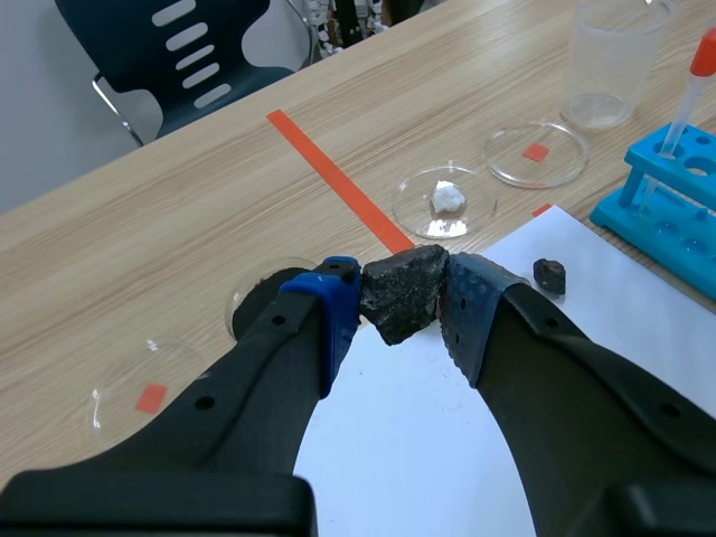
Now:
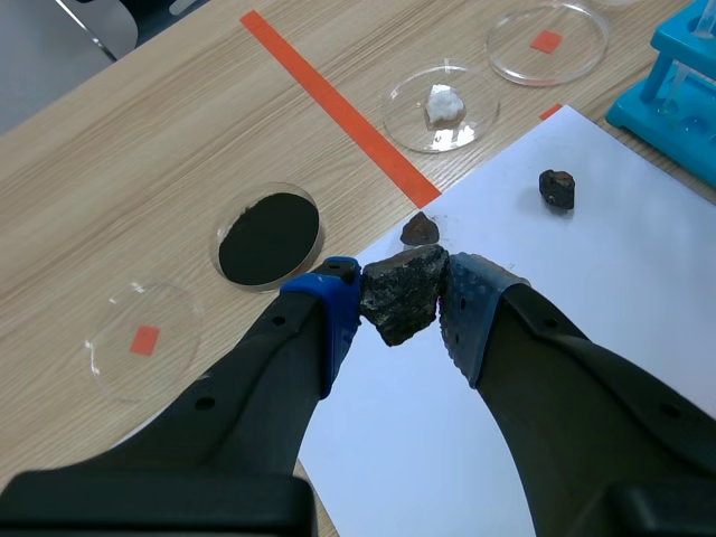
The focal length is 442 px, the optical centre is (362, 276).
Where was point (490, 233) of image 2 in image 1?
hidden
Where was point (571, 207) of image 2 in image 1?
[562, 293]
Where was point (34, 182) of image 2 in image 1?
[59, 243]
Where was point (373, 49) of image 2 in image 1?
[384, 148]
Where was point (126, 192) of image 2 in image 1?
[148, 257]
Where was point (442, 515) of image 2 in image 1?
out of view
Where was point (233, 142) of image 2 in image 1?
[253, 219]
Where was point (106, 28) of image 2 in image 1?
[136, 114]
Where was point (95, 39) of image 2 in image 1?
[125, 123]
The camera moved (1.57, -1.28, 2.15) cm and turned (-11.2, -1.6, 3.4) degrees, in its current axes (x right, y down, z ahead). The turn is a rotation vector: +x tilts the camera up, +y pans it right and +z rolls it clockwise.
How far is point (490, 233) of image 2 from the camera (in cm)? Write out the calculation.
Same point in image 1: hidden, so can't triangulate
Depth ≈ 29.7 cm
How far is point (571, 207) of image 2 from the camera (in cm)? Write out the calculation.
Same point in image 1: (562, 293)
Lens distortion: small
Corrected for the turn = (562, 293) rotated by (11.2, 1.6, -3.4) degrees = (578, 193)
Parallax in y = 193 - 207 = -14 px
Pixels from centre = 193 - 276 = -83 px
Depth = (focal length × move down - pixels from centre × move ahead) / parallax = (442 × (-1.28) - (-83) × 2.15) / (-14) = (-565.76 - (-178.45)) / (-14) = -387.31 / (-14) = 27.7 cm
